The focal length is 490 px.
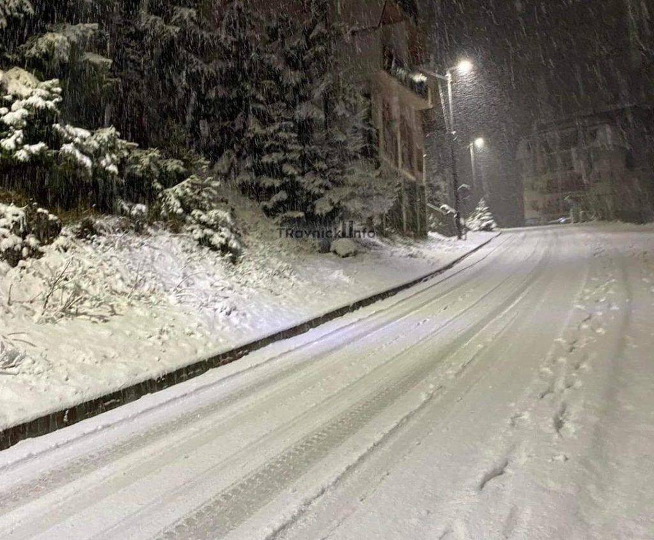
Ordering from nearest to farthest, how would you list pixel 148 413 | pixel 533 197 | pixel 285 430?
pixel 285 430, pixel 148 413, pixel 533 197

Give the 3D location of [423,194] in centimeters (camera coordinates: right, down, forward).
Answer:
(581, -455, 2967)

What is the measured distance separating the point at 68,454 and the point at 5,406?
3.44 feet

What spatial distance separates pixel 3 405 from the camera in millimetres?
4969

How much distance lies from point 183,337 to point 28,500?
4.11 metres

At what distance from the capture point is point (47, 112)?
822 centimetres

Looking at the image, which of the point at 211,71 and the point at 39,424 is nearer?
the point at 39,424

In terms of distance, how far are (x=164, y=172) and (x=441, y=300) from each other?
281 inches

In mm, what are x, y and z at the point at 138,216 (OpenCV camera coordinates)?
(-3984, -1130, 10461)

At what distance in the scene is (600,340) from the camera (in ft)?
21.4

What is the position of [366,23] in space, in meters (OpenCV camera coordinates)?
(1.90, -11.92, 23.91)

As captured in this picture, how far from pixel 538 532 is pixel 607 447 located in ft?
4.08

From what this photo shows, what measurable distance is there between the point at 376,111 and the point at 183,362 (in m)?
19.5

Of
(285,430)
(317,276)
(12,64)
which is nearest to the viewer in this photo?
(285,430)

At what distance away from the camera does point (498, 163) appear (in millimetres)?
68000

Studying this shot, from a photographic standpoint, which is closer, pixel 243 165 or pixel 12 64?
pixel 12 64

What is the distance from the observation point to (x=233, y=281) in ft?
35.5

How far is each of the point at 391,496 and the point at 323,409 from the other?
1.86 m

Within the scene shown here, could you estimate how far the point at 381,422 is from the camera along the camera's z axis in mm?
4531

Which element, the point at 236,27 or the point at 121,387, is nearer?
the point at 121,387

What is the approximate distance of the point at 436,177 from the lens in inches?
1668

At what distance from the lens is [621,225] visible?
3584 cm

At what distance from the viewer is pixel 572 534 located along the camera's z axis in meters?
2.70
